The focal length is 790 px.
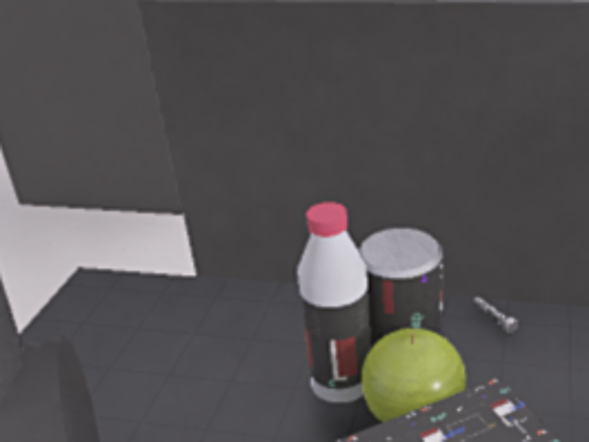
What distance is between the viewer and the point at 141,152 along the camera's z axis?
88.07 inches

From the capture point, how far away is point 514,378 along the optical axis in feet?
2.203

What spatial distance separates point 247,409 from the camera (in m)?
0.678

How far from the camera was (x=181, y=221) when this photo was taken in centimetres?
229.2

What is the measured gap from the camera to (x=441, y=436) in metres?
0.555
